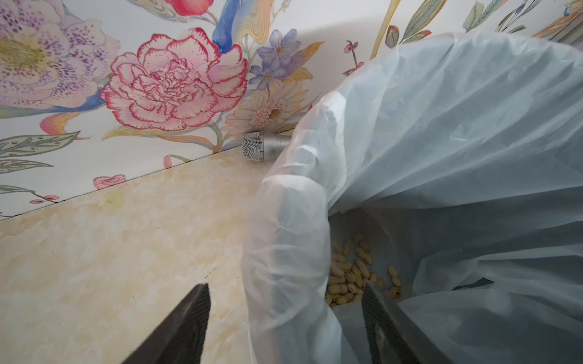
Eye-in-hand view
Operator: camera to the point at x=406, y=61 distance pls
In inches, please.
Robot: 4.8 inches
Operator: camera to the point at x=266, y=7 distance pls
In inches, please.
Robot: 7.9 inches
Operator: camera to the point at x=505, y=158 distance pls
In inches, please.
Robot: 6.9 inches
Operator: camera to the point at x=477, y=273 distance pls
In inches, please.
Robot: 8.7 inches
